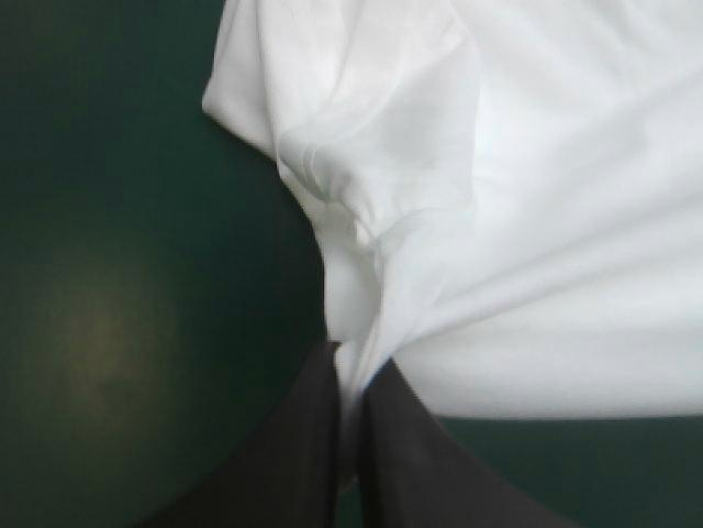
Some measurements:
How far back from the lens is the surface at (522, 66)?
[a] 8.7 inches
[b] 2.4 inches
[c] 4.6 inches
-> a
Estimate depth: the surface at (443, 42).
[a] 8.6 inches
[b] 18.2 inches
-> a
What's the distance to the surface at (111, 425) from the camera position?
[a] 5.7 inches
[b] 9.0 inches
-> b
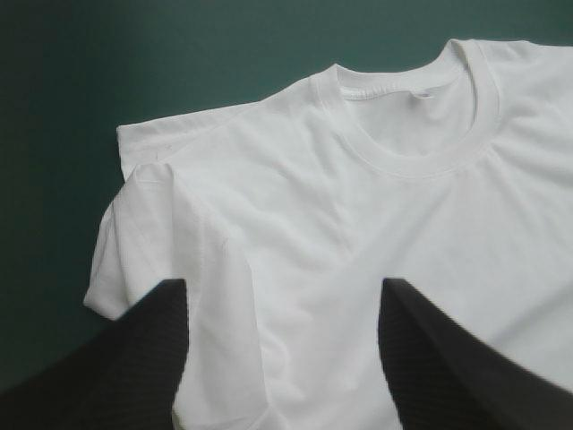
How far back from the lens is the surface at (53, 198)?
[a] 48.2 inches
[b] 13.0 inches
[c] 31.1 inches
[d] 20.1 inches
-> b
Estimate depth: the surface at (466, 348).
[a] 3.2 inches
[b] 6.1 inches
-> a
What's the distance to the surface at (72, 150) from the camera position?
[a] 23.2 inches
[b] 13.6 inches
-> b
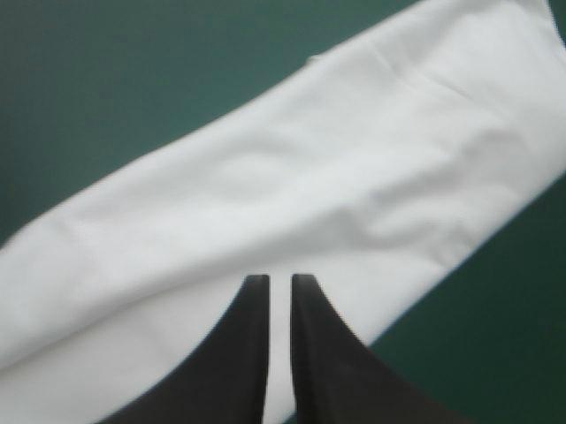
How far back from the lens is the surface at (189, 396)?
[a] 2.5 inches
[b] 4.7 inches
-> a
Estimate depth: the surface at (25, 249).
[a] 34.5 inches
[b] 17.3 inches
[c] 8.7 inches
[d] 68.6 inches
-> c
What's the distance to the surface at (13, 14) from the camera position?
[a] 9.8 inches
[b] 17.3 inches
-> a
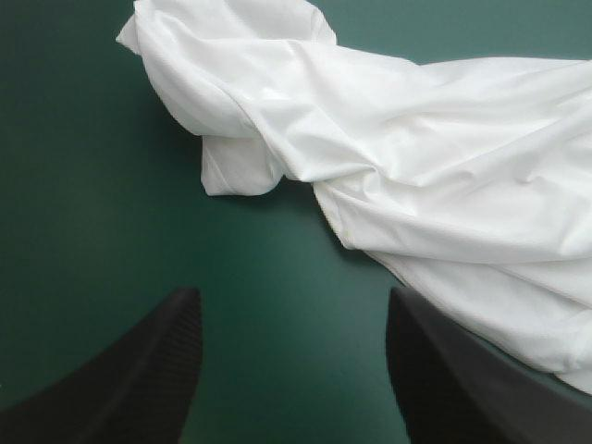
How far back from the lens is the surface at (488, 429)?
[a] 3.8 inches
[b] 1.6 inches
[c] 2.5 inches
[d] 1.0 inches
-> c
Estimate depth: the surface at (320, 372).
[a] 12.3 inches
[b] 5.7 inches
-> a
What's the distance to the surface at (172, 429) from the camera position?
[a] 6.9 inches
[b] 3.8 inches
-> b
